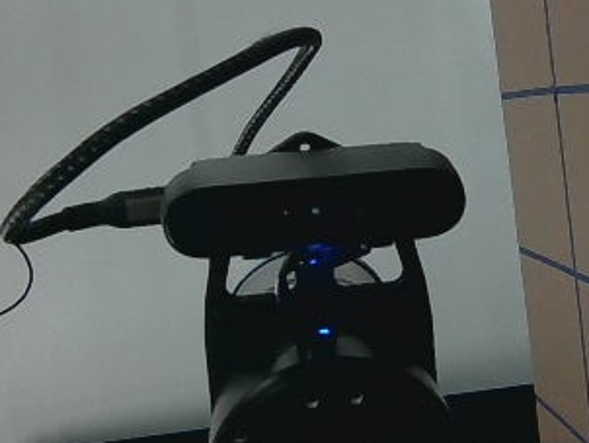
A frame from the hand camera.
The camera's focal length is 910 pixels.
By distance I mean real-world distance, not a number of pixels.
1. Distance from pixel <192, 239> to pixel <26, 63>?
83.5 in
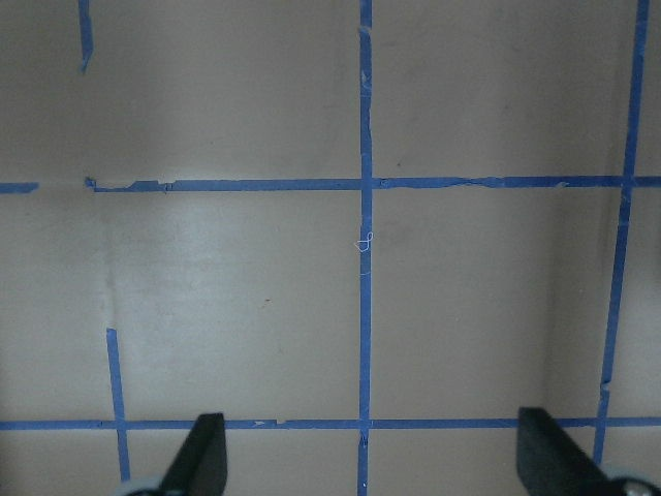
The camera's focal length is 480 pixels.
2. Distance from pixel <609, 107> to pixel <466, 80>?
5.2 in
